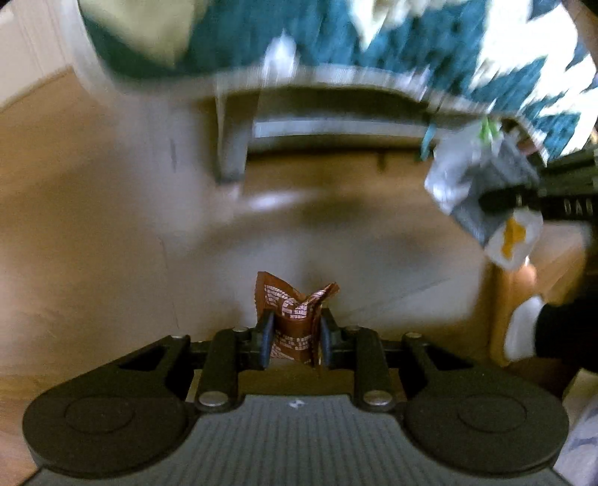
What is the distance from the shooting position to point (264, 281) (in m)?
0.17

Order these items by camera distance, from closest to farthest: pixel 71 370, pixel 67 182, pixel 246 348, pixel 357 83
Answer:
1. pixel 246 348
2. pixel 357 83
3. pixel 71 370
4. pixel 67 182

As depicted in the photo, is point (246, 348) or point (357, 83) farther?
point (357, 83)

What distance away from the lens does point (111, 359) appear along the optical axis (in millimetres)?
271

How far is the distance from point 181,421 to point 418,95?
29.8cm

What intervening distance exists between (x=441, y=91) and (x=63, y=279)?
49.8 cm

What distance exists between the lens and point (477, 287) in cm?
44.7

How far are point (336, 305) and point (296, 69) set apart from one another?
29.0cm

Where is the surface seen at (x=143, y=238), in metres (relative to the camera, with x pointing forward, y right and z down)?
(0.322, -0.198, -0.013)

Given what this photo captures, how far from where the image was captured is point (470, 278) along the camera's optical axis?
44.6cm

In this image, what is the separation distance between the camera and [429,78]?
0.652ft

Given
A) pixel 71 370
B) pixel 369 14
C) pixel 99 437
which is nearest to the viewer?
pixel 99 437

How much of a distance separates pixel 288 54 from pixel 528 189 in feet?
0.63

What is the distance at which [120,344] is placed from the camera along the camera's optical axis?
0.919 ft

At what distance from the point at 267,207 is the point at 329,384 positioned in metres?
0.25

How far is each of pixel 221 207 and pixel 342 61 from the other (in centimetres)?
24.7

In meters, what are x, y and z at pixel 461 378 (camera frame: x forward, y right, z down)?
(0.061, 0.045, 0.036)

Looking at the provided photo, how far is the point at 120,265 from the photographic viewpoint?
0.30 meters

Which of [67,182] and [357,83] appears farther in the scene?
[67,182]

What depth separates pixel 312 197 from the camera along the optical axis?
39.8 centimetres

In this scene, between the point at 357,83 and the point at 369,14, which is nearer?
the point at 369,14

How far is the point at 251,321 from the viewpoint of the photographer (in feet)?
1.09

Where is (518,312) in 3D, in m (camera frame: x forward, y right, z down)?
(0.405, 0.427, 0.124)
